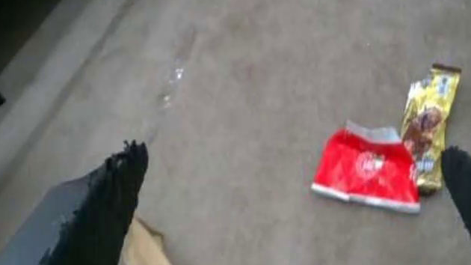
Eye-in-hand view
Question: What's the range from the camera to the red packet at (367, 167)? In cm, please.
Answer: About 57.9 centimetres.

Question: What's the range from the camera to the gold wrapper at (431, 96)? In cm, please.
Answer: About 63.3 centimetres.

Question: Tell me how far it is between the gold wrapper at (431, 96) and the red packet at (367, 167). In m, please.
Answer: About 0.167 metres.

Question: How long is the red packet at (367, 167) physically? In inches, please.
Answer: About 5.8 inches.

